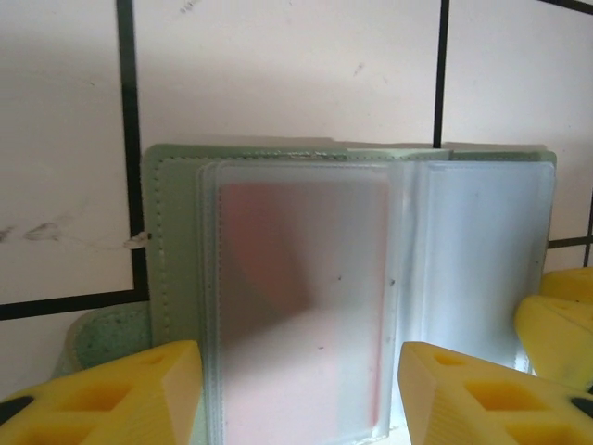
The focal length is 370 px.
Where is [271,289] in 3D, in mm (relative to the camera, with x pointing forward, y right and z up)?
(106, -7, -19)

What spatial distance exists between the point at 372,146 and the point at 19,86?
95 millimetres

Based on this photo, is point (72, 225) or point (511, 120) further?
point (511, 120)

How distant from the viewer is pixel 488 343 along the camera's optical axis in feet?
0.481

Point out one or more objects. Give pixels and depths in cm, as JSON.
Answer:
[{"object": "red credit card", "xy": [296, 278], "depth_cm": 10.8}]

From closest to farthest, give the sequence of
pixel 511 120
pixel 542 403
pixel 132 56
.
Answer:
pixel 542 403 < pixel 132 56 < pixel 511 120

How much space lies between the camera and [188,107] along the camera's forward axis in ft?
0.312

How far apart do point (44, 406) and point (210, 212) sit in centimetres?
5.4

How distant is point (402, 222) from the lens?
121mm

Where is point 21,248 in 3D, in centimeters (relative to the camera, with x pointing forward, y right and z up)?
(8.5, -6.4, -0.6)

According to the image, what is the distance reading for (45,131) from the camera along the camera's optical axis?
84 millimetres

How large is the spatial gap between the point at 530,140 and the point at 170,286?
148mm

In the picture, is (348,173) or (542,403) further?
(348,173)

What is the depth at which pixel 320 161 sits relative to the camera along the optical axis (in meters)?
0.108

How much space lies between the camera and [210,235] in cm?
9.9

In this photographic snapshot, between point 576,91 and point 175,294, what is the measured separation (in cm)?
18.0

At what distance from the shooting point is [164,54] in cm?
9.1

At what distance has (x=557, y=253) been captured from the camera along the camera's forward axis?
16.6cm
